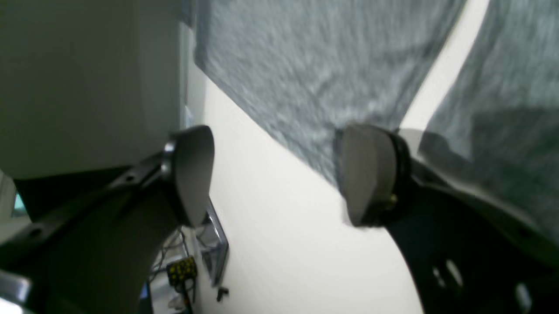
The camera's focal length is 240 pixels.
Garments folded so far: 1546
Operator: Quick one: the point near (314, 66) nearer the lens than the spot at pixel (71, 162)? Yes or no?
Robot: Yes.
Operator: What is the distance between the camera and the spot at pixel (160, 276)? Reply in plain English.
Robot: The spot at pixel (160, 276) appears at a camera distance of 1038 millimetres.
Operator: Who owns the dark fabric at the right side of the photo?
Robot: The photo can't show who owns the fabric.
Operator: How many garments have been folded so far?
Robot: So far, 1546 garments have been folded.
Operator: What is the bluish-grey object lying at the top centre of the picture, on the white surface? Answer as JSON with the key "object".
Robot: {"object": "cloth"}
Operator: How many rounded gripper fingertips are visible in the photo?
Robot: Two fingertips
